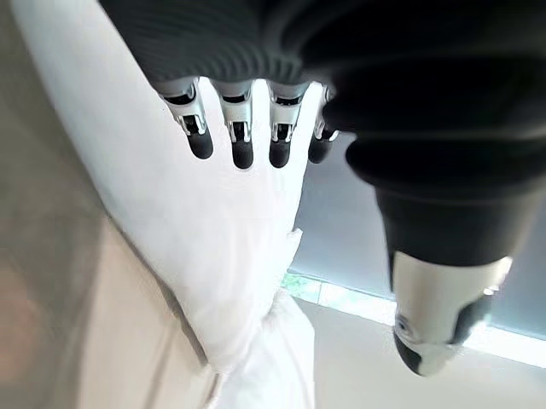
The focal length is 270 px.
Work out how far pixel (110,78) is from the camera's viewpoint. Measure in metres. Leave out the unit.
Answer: 0.165
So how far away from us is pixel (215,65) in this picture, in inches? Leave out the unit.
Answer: 2.9
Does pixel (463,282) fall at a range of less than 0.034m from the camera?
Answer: no
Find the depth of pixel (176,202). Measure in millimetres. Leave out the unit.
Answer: 221
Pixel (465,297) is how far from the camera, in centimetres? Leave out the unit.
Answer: 7.9
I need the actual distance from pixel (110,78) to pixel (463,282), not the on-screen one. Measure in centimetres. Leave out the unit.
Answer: 20.8
